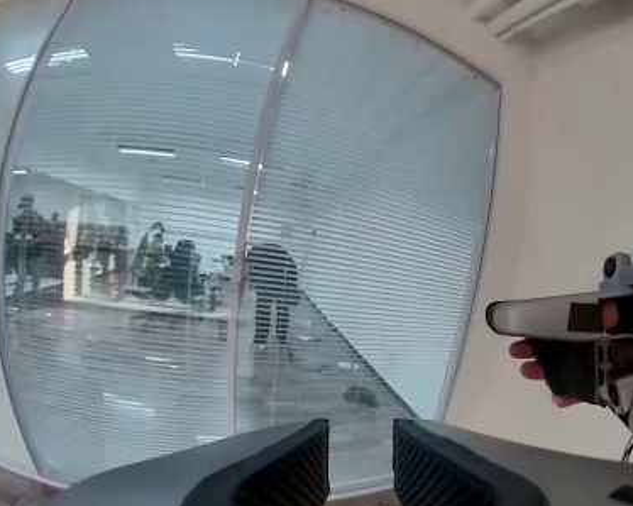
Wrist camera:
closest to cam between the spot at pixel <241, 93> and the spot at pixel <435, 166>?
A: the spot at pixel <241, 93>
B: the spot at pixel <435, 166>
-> A
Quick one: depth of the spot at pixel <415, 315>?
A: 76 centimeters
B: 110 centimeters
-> B
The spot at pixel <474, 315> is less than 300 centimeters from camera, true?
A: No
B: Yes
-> B
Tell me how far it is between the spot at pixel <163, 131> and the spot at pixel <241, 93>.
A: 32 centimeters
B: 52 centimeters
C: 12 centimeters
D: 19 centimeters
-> A
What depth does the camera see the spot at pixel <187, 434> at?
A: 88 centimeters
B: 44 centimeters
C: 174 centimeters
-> A
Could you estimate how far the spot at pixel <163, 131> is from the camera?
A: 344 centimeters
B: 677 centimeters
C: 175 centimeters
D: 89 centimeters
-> D
